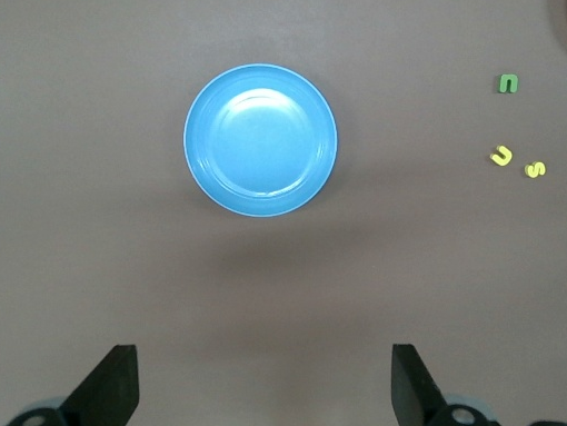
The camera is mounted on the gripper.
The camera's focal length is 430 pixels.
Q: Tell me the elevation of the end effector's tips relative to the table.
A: 0.435 metres
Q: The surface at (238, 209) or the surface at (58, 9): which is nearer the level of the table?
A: the surface at (58, 9)
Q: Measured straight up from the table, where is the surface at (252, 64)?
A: 0.025 metres
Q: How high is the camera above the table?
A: 0.583 metres
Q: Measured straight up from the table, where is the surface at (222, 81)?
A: 0.017 metres
